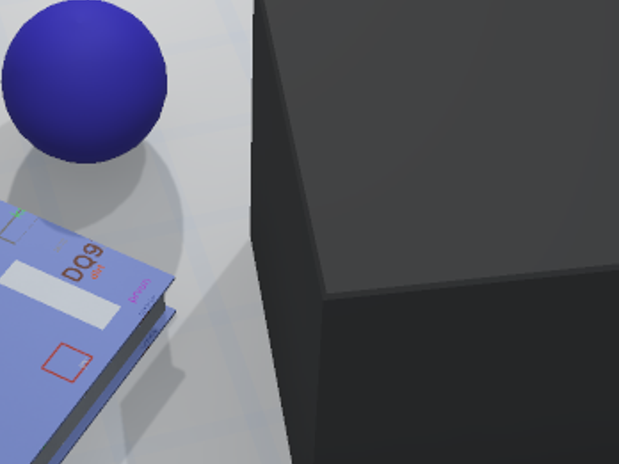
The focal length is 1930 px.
**Work out whether the ball seen at (84, 80) or the box seen at (507, 240) is the more distant one.**
My answer is the ball.

**Is the gap between the camera and pixel (543, 128) smaller than 0.2 m? Reply YES or NO.**
NO

**What's the depth to pixel (61, 457)? No need to be exact.**
Estimated at 0.42 m.

**Between pixel (472, 370) and pixel (82, 157), which is further from where the shot was taken?**
It's pixel (82, 157).

**the depth at pixel (541, 173)? No need to be exact.**
Depth: 0.36 m.

**What's the depth to pixel (50, 459)? No need to be exact.**
About 0.42 m from the camera.

**Estimate how far from the lens pixel (265, 360) is. No need to be exact.**
About 0.44 m.

